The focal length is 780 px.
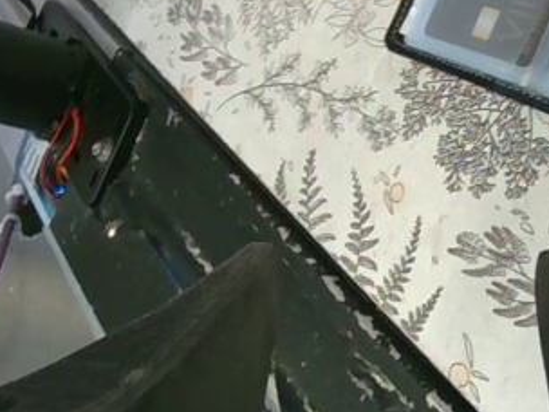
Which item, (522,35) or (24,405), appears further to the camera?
(522,35)

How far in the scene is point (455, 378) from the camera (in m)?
0.256

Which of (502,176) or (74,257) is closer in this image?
(502,176)

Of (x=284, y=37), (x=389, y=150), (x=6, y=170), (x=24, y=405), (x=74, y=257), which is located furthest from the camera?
(x=6, y=170)

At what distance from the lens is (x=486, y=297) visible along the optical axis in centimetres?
25.2

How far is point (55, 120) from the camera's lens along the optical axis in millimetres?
517

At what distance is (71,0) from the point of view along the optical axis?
1.889 feet

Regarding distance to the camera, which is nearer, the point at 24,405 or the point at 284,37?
the point at 24,405

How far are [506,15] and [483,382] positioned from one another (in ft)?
0.397

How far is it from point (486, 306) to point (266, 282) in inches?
5.25

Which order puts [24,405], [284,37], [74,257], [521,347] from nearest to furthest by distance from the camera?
[24,405]
[521,347]
[284,37]
[74,257]

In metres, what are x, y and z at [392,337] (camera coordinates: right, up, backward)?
(0.043, -0.047, -0.283)

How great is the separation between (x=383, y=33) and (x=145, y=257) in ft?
0.599

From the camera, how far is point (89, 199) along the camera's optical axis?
0.479m

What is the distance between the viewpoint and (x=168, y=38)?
0.459 meters

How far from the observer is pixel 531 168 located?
246 millimetres

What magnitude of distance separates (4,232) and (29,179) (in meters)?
0.039

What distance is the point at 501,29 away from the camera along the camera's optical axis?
0.824 ft

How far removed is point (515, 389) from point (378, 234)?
0.274ft

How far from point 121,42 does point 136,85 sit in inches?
1.84

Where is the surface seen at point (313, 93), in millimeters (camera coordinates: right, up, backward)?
(18, 50, -344)

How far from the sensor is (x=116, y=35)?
51.4 cm

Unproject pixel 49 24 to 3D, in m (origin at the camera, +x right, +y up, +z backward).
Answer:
(-0.157, 0.131, -0.587)
